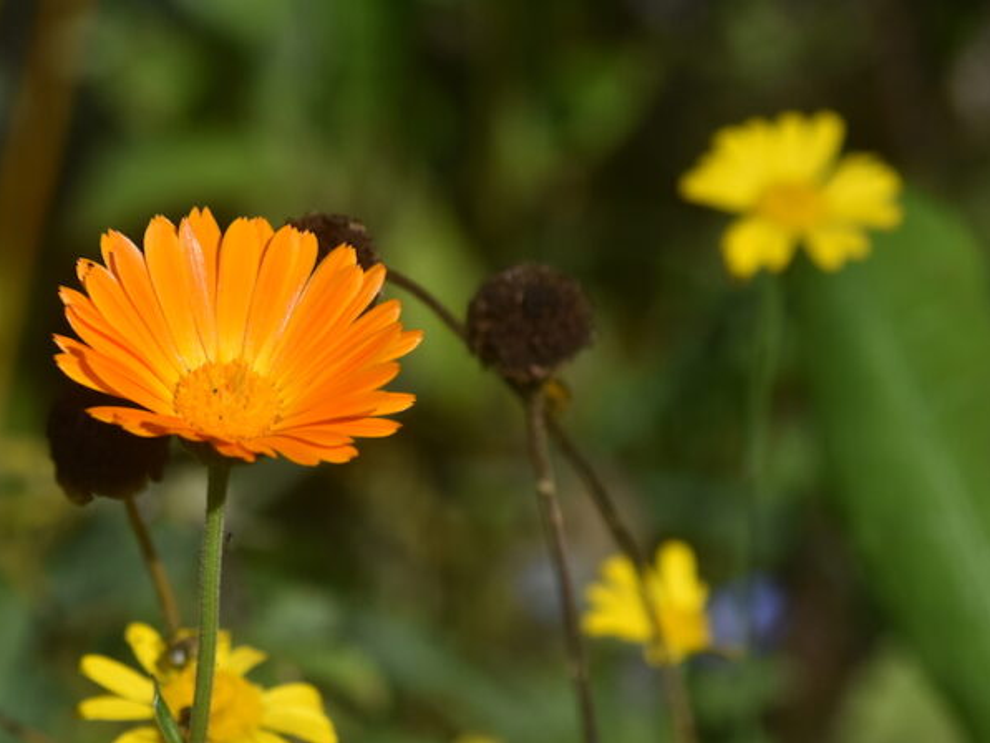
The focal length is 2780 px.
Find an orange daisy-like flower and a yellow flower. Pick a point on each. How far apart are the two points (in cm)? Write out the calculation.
Orange daisy-like flower: at (237, 339), depth ≈ 38.9 cm
Yellow flower: at (231, 717), depth ≈ 41.0 cm
Gap in the image plane ≈ 5.4 cm
Depth gap = 41.0 − 38.9 = 2.1 cm
Straight-line distance = √(gap in the image plane² + depth gap²) = √(5.4² + 2.1²) = 5.8 cm
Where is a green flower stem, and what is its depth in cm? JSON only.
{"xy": [209, 612], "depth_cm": 35.1}
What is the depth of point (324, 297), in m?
0.376
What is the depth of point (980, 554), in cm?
56.9
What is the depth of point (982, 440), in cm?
58.1
